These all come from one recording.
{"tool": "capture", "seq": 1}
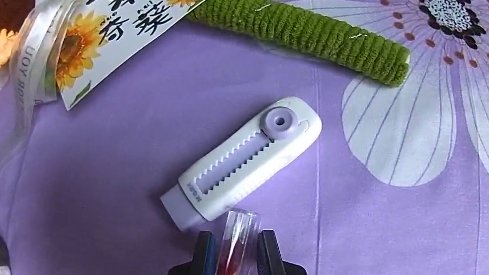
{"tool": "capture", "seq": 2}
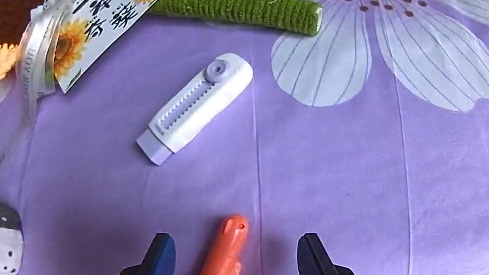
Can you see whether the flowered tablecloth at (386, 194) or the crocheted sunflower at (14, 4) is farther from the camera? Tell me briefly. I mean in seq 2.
The crocheted sunflower, I'd say.

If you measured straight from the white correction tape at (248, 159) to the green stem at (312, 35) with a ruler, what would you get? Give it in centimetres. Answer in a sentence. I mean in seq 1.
I'd say 7.1cm.

